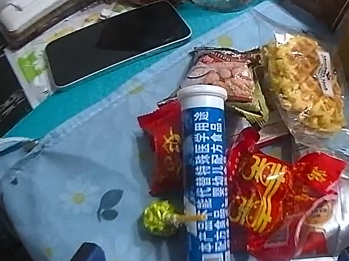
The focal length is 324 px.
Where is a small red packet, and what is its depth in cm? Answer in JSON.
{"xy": [164, 152], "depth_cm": 22.3}
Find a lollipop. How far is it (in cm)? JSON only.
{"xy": [159, 217], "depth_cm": 20.9}
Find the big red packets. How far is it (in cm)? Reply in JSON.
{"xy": [282, 196], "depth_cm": 22.2}
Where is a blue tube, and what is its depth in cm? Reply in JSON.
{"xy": [206, 191], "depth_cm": 19.5}
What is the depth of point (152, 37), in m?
0.298
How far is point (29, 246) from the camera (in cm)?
21.9
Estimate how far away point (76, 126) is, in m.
0.249
